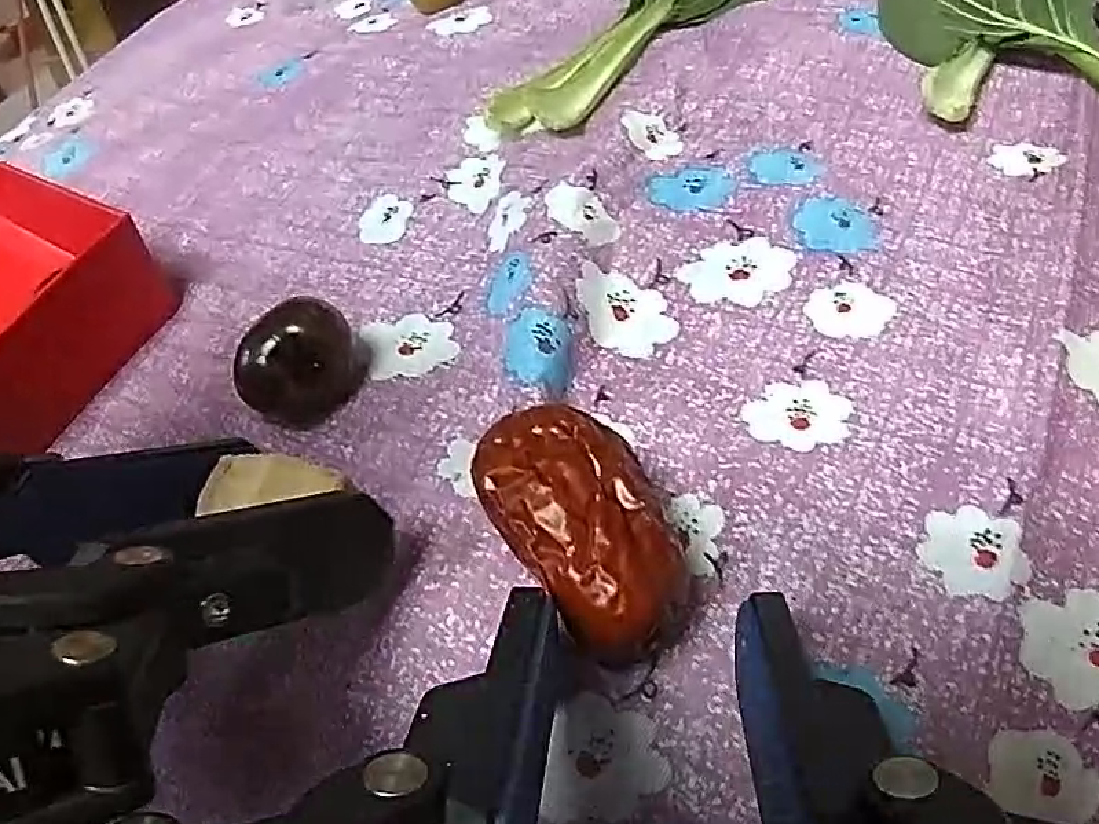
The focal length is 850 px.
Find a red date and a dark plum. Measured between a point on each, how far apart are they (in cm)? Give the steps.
Red date: pixel (577, 527), depth ≈ 12.6 cm
Dark plum: pixel (295, 362), depth ≈ 17.1 cm
Offset in the image plane ≈ 7.0 cm
Depth offset = 17.1 - 12.6 = 4.5 cm
Total distance = √(offset in the image plane² + depth offset²) = √(7.0² + 4.5²) = 8.3 cm
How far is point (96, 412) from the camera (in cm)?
19.4
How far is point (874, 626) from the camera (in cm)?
13.3
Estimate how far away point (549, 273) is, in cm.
19.5
